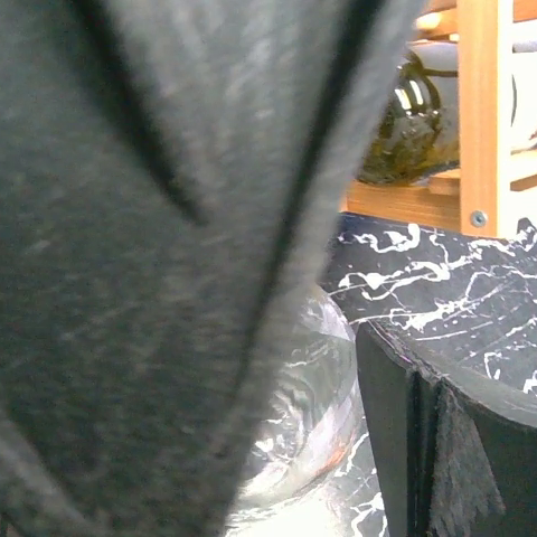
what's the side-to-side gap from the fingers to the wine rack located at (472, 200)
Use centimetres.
right 11.4 centimetres
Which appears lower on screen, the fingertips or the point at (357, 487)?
the point at (357, 487)
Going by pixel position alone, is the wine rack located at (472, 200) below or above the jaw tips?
above
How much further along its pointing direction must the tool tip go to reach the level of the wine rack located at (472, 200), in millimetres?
88 millimetres
